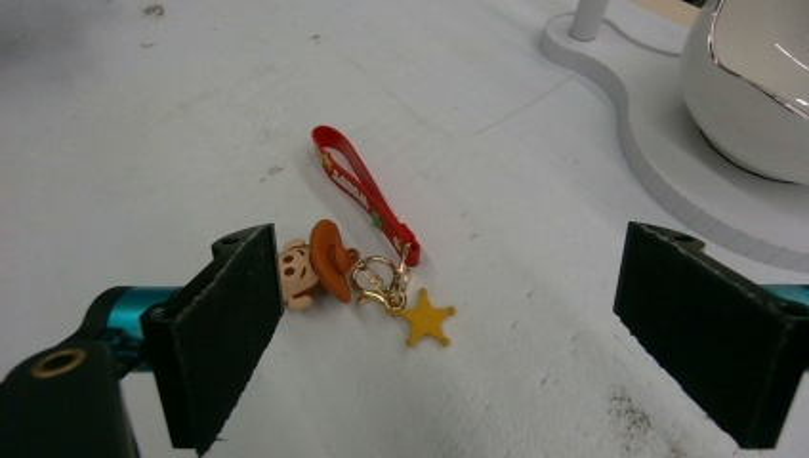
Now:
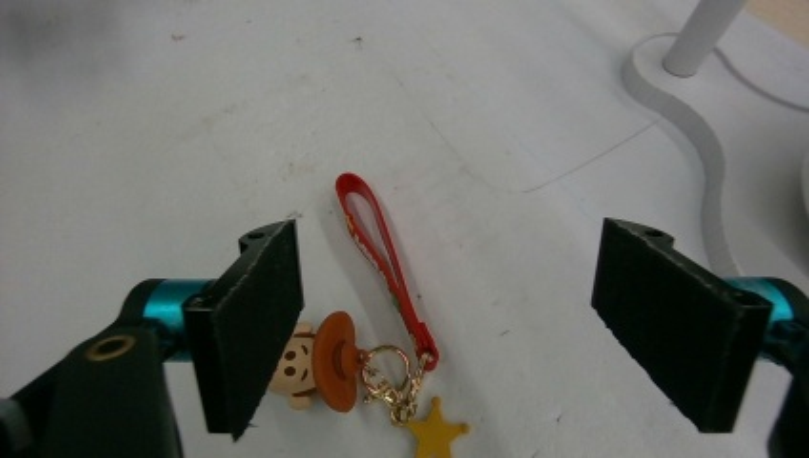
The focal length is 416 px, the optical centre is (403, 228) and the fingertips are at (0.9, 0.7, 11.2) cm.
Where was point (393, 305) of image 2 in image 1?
[374, 225]
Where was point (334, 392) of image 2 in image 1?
[334, 281]
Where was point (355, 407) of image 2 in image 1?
[351, 305]
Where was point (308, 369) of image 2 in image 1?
[306, 266]
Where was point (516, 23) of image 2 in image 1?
[449, 17]
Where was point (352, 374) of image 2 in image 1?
[345, 273]
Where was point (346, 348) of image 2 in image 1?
[337, 248]
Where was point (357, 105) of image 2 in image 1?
[322, 84]
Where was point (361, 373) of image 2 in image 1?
[352, 278]
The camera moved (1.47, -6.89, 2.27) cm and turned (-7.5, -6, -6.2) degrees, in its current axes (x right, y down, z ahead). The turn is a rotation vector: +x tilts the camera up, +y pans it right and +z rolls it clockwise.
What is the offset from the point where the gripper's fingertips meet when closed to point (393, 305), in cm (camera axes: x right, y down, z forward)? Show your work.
Match in image 1: (374, 225)
Lens distortion: small
Without the rotation = (374, 225) rotated by (7.5, 6, 6.2) degrees = (421, 170)
Shift in y = 170 - 305 = -135 px
Pixels from centre = 170 - 228 = -58 px
Depth = (focal length × move down - pixels from centre × move ahead) / shift = (416 × (-6.89) - (-58) × 2.27) / (-135) = (-2866.24 - (-131.66)) / (-135) = -2734.58 / (-135) = 20.3 cm
Right of the camera = (x - centre x) × depth / focal length = (393 - 403) × 20.3 / 416 = -0.5 cm
Down from the camera = (y - centre y) × depth / focal length = (305 - 228) × 20.3 / 416 = 3.8 cm
Offset = (right, down, depth) - fingertips = (-0.5, 3.8, 20.3) - (0.9, 0.7, 11.2) = (-1.4, 3.1, 9.1) cm
If I closed now, would that point be between the fingertips? no
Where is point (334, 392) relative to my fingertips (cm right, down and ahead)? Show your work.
Match in image 1: (334, 281)
Lens distortion: small
Without the rotation = (334, 281) rotated by (7.5, 6, 6.2) degrees = (376, 221)
Shift in y = 221 - 392 = -171 px
Pixels from centre = 221 - 228 = -7 px
Depth = (focal length × move down - pixels from centre × move ahead) / shift = (416 × (-6.89) - (-7) × 2.27) / (-171) = (-2866.24 - (-15.89)) / (-171) = -2850.35 / (-171) = 16.7 cm
Right of the camera = (x - centre x) × depth / focal length = (334 - 403) × 16.7 / 416 = -2.8 cm
Down from the camera = (y - centre y) × depth / focal length = (392 - 228) × 16.7 / 416 = 6.6 cm
Offset = (right, down, depth) - fingertips = (-2.8, 6.6, 16.7) - (0.9, 0.7, 11.2) = (-3.7, 5.9, 5.5) cm
If I closed now, would that point be between the fingertips? no
